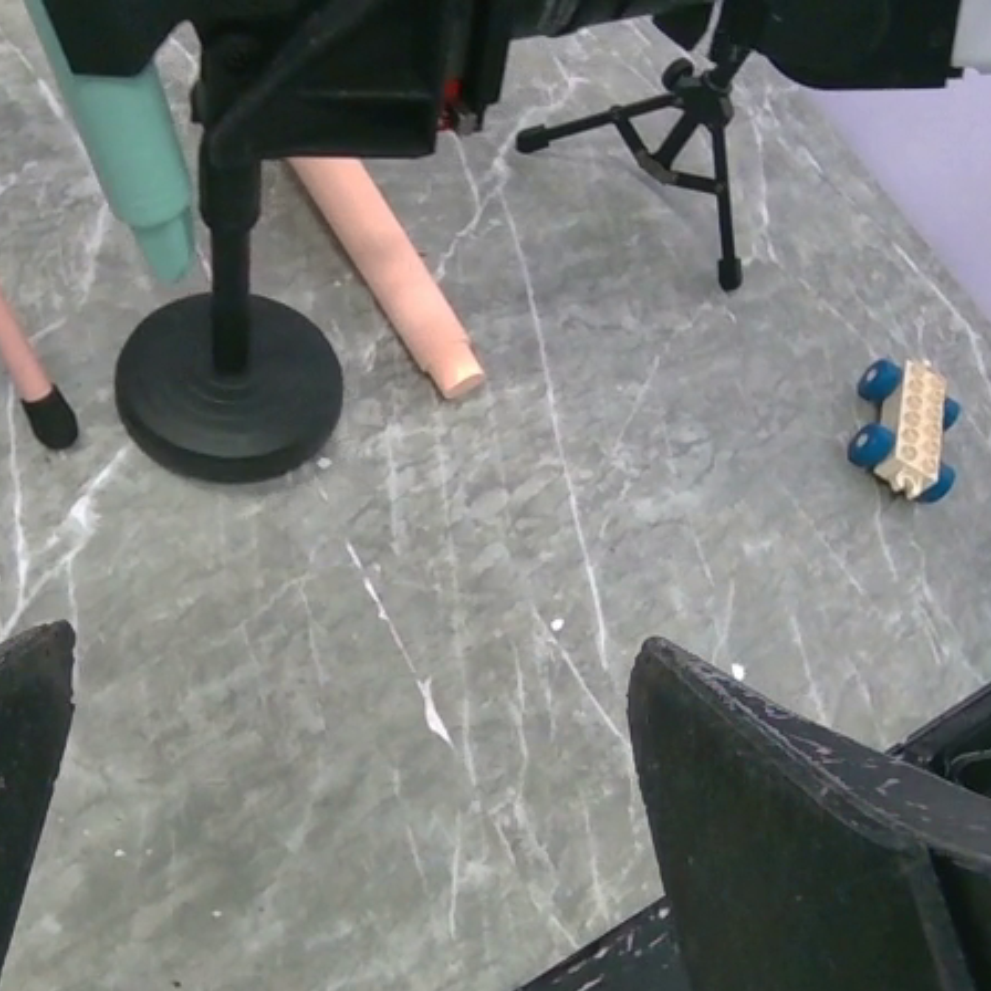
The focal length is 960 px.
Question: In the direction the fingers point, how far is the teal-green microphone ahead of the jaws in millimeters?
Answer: approx. 225 millimetres

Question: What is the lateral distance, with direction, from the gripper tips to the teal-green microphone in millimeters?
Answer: 87 millimetres left

